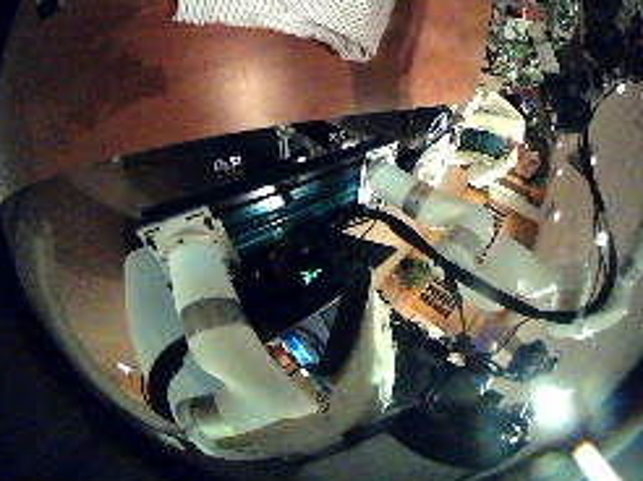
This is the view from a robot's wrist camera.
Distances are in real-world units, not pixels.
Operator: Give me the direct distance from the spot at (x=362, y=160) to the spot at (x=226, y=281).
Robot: Approx. 369 millimeters
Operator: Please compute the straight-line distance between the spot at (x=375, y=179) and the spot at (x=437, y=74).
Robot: Approx. 311 millimeters
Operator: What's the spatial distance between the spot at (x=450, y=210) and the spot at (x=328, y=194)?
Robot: Approx. 270 millimeters
